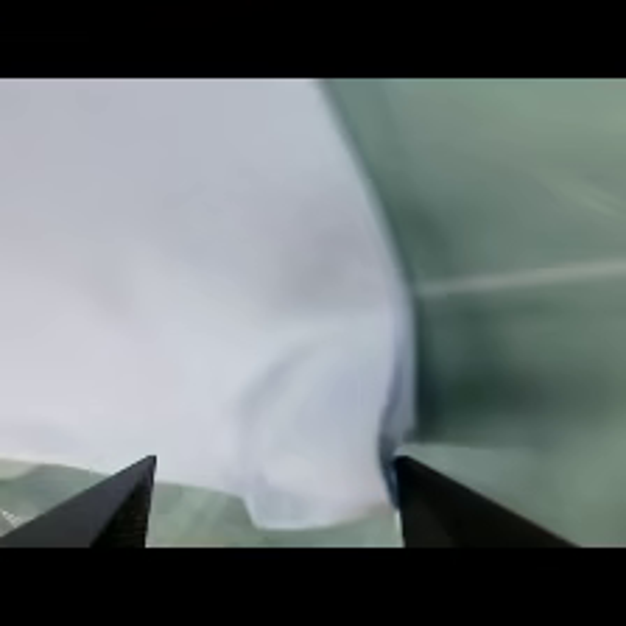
Question: Check whether the distance from the camera to the spot at (403, 143) is below 8 cm.
Answer: no

Question: From the camera, how far is the spot at (132, 496)?
Answer: approx. 16.7 cm

Question: Is the spot at (104, 127) located more distant from the camera compared to the spot at (479, 202)?
Answer: yes

Question: Find the depth of the spot at (118, 149).
Answer: approx. 16.8 cm

